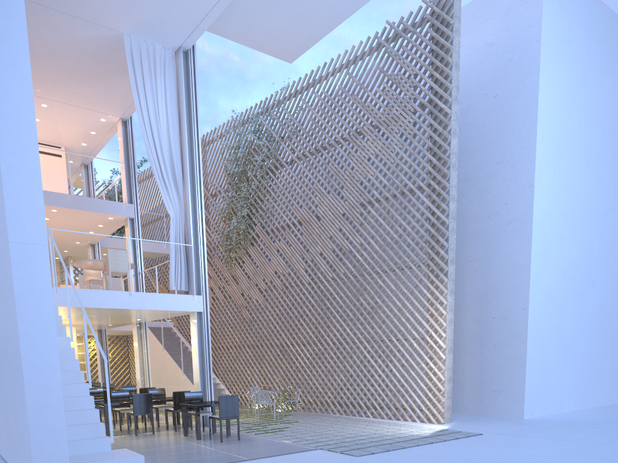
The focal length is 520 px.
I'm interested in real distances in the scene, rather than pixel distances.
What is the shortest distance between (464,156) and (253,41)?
2617 millimetres

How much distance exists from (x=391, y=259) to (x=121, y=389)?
3.67m

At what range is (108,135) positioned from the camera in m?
8.01

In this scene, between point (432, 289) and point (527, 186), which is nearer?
point (432, 289)

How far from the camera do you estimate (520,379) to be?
5.63m

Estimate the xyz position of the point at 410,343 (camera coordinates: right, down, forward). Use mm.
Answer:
(1376, 1425, 7006)

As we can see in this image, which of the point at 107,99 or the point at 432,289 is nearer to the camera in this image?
the point at 432,289

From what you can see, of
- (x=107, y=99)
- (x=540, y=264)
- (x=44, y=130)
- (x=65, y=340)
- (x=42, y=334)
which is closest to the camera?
(x=42, y=334)

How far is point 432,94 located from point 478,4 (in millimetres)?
1588

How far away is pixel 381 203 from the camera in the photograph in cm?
634

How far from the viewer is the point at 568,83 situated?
661cm

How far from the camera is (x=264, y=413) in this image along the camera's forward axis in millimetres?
6451

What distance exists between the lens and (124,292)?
16.8ft

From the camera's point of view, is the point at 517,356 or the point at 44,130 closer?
the point at 517,356

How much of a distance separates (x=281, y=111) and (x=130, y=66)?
2405 mm

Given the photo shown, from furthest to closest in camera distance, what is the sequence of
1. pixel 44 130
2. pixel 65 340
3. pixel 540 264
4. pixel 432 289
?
1. pixel 44 130
2. pixel 540 264
3. pixel 432 289
4. pixel 65 340

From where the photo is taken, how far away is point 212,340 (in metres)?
8.41

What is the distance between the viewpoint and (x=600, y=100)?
23.2 feet

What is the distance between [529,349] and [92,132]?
20.5 ft

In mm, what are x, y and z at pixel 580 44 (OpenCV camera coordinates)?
(2968, -1886, 6845)

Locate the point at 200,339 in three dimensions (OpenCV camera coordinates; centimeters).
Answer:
(-117, 109, 555)

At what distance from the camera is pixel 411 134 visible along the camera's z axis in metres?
6.11

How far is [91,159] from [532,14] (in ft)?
20.1
